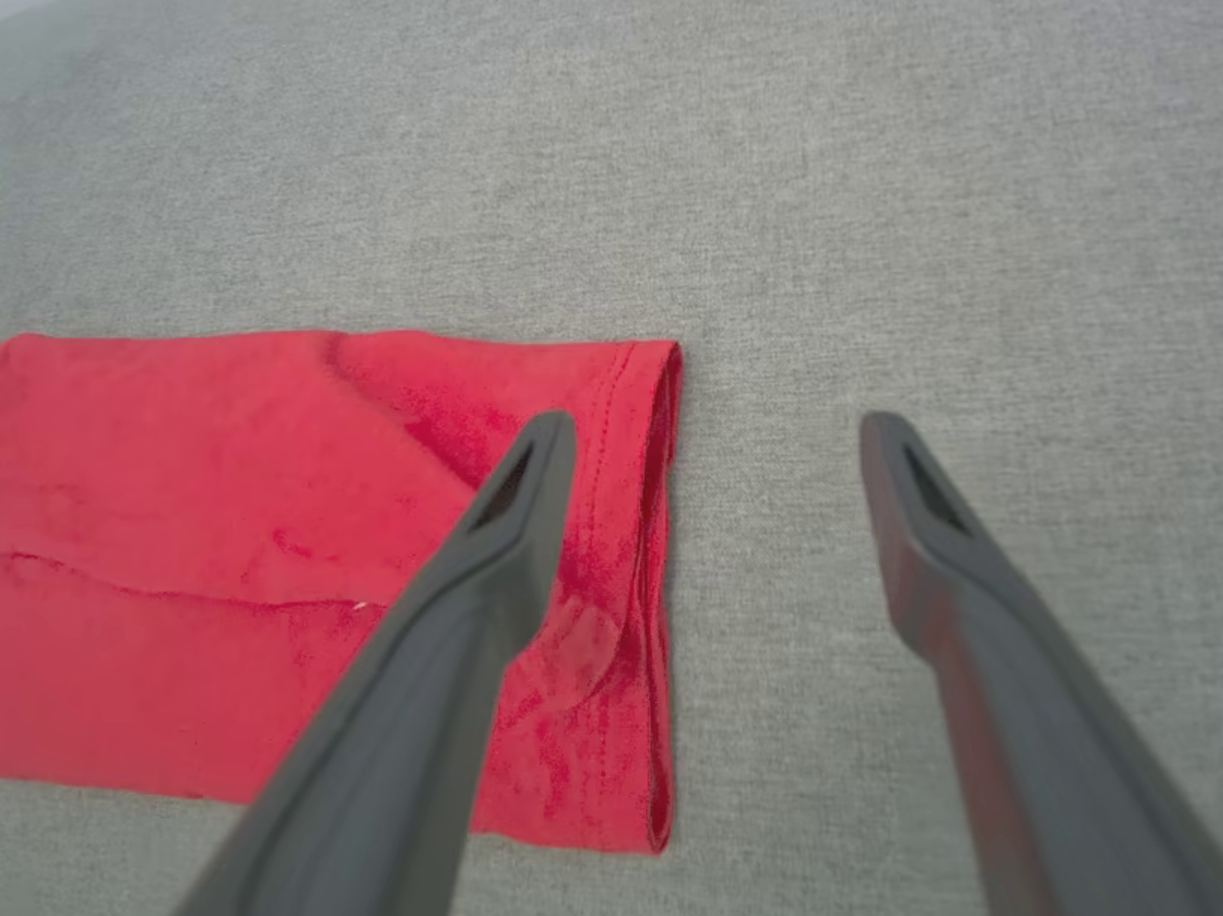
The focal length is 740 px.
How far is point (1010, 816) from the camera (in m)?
0.061
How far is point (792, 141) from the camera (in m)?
0.240
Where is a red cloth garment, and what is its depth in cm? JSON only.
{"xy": [170, 505], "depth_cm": 23.5}
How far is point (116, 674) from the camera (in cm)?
23.3
